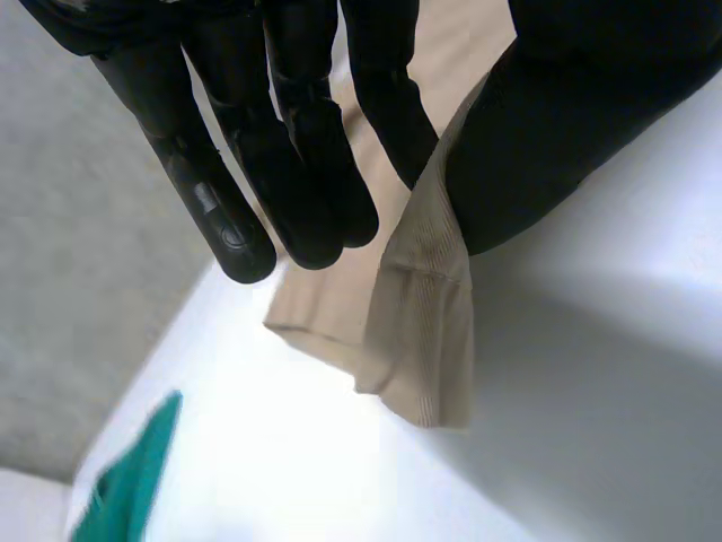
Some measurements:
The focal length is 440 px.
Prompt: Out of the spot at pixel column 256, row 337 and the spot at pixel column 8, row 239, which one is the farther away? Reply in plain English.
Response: That's the spot at pixel column 8, row 239.

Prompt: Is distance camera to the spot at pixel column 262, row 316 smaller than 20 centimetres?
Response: No.

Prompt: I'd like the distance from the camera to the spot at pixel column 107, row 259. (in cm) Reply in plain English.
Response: I'd say 62.2 centimetres.

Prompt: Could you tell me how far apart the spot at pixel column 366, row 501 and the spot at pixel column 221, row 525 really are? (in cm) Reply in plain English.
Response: About 12.9 centimetres apart.

